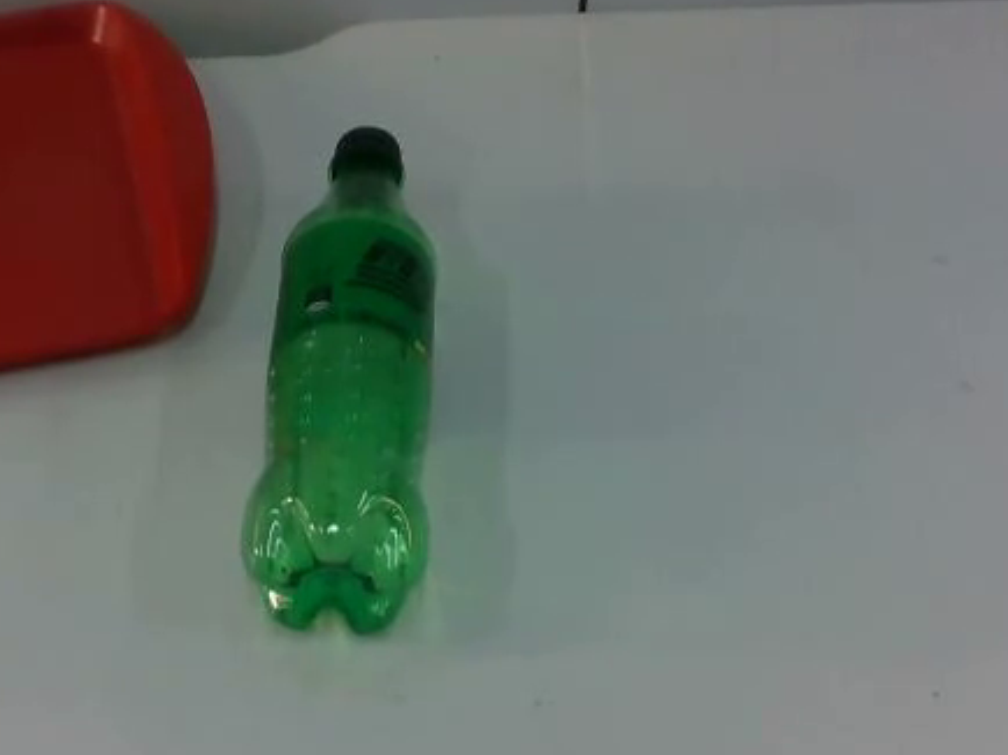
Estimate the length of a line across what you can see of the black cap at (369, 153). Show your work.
Actual span ≈ 2.9 cm
Edges: (334, 150), (401, 157)
Span in pixels = sqrt((401 - 334)^2 + (157 - 150)^2) = 67 px
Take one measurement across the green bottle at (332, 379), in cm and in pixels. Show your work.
Actual span ≈ 5.8 cm
Edges: (268, 378), (430, 382)
Span in pixels = sqrt((430 - 268)^2 + (382 - 378)^2) = 162 px
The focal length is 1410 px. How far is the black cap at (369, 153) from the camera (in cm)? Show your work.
Distance = focal length * actual span / span in pixels = 1410 * 2.9 / 67 = 61.0 cm
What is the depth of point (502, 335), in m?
0.578
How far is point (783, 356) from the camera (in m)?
0.561
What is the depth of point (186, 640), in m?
0.487
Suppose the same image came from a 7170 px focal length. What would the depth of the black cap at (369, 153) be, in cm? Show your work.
Distance = focal length * actual span / span in pixels = 7170 * 2.9 / 67 = 310.3 cm
